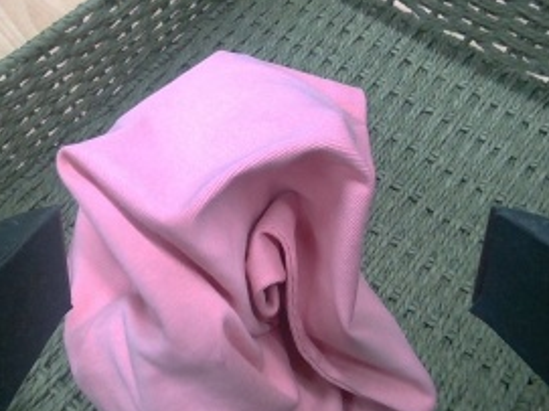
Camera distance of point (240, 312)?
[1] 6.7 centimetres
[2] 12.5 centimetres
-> [2] 12.5 centimetres
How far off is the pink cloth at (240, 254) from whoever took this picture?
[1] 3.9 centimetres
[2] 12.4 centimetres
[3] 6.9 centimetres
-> [2] 12.4 centimetres
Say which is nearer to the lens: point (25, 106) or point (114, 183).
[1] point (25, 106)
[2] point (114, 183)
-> [2] point (114, 183)
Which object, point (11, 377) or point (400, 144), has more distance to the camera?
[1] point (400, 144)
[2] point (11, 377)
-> [1] point (400, 144)
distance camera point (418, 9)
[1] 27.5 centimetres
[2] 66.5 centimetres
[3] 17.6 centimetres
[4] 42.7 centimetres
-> [1] 27.5 centimetres
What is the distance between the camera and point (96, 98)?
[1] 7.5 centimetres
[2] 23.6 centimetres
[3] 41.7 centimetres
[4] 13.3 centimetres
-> [2] 23.6 centimetres
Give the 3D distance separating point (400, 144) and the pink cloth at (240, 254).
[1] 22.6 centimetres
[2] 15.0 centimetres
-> [2] 15.0 centimetres
